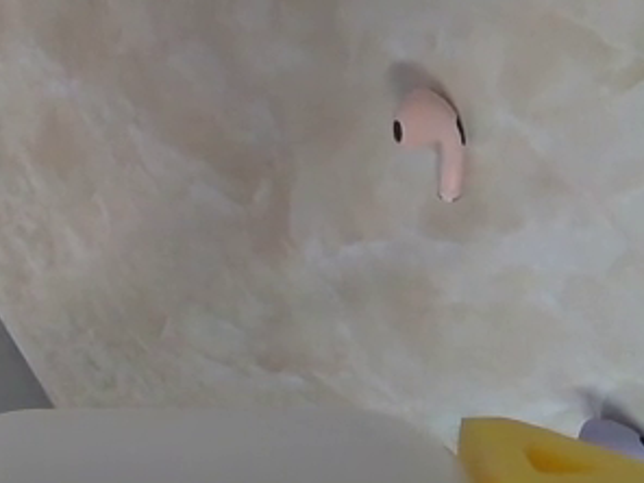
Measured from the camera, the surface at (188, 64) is 11.4 in away.
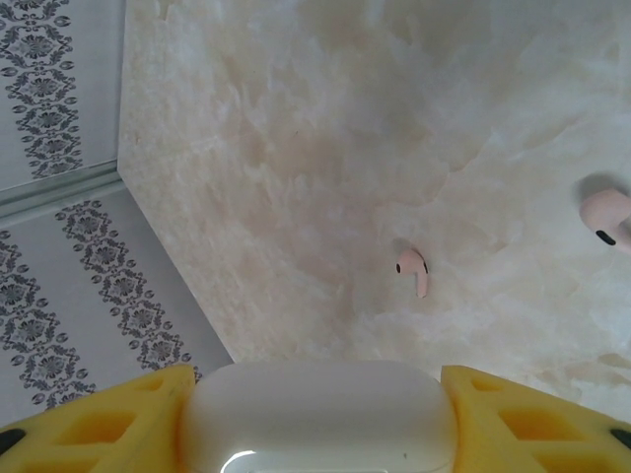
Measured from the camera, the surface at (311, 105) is 9.7 in away.
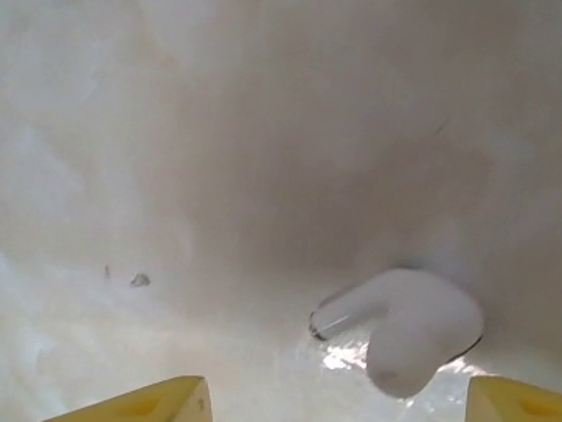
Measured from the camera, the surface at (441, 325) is 4.3 in away.
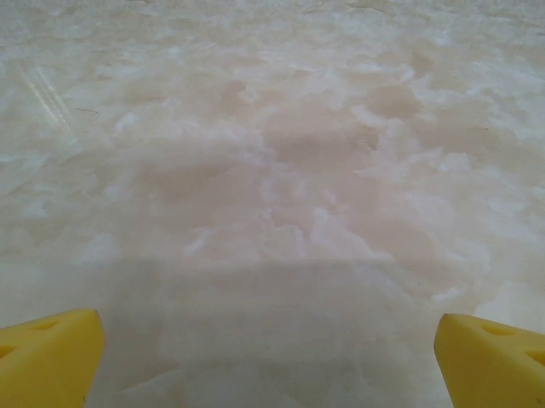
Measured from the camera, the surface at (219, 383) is 5.1 in away.
